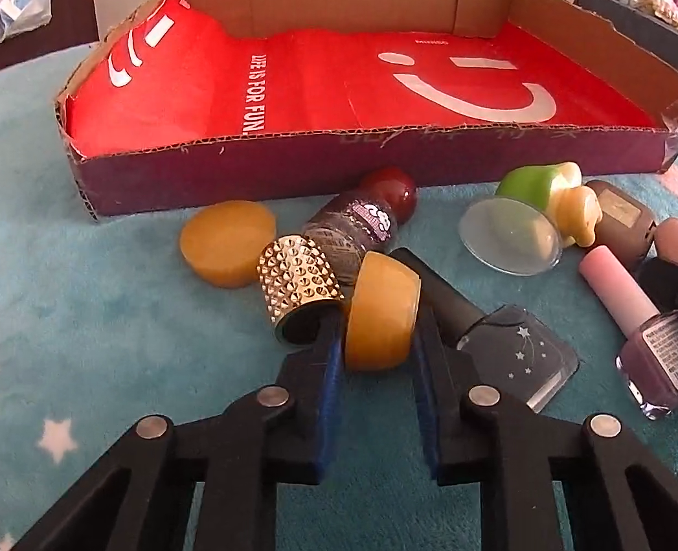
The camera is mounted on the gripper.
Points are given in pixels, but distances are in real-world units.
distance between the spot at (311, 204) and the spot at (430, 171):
5.7cm
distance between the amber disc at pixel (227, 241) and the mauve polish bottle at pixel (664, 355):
16.4cm
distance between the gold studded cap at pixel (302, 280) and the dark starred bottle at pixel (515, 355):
6.7cm
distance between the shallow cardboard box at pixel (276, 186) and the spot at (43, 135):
21.0cm
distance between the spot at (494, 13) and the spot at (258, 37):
25.3cm
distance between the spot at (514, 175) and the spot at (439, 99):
12.0cm
